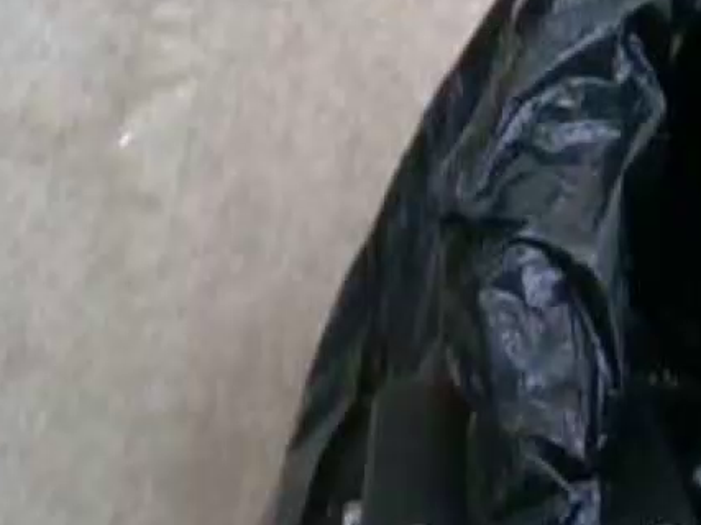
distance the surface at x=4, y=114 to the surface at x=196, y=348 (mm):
143
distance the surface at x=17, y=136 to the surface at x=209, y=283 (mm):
117
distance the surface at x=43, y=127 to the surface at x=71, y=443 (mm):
137
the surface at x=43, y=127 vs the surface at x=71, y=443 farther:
surface at x=43, y=127
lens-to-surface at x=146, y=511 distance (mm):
381
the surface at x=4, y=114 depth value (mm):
451
